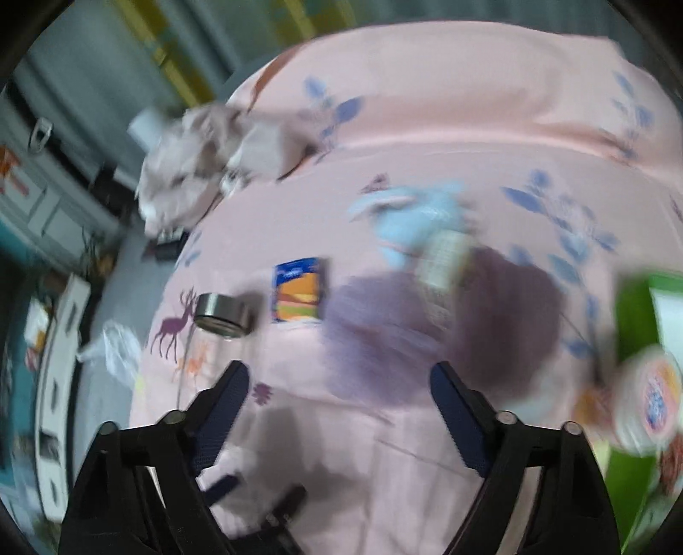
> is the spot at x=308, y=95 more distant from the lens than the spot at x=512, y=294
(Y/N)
Y
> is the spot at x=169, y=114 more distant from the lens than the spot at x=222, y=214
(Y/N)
Y
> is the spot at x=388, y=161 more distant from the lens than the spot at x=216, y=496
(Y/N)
Y
